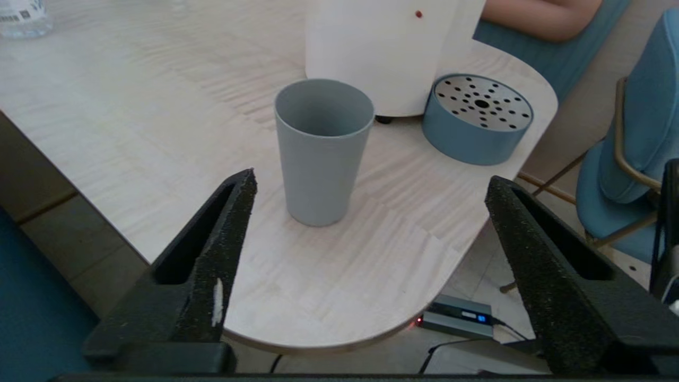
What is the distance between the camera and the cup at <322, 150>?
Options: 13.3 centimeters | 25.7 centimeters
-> 25.7 centimeters
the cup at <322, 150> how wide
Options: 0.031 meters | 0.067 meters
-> 0.067 meters
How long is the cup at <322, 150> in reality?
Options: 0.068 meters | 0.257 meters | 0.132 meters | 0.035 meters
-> 0.132 meters
